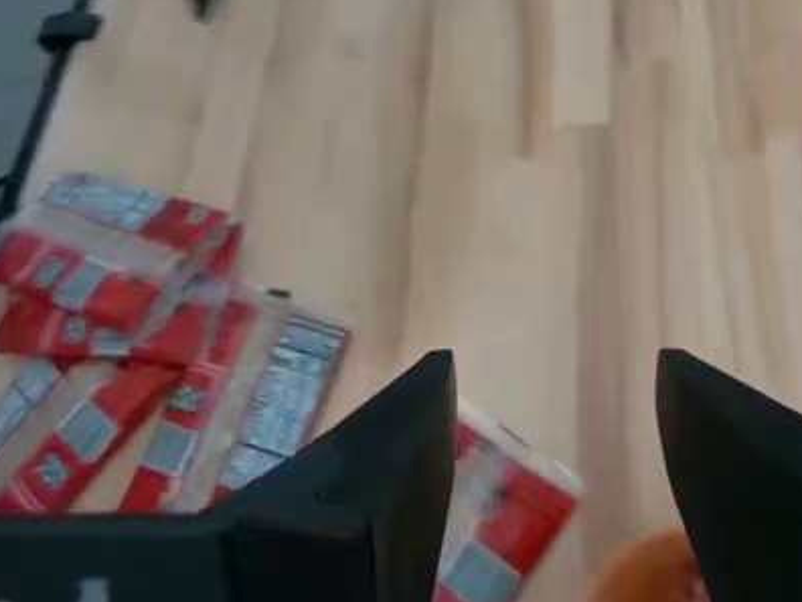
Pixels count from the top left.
**When the gripper slides sideways to push the barcode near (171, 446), which side of the gripper leads, left or right, from the camera's view?**
Left

**To hold on to the red popcorn bag near (98, 422) for as long as possible while panning, which way should the camera go, left or right?**
Left

**Suppose someone nudged the barcode closer to the gripper. In the camera's view, would it shift right or left?**
Right

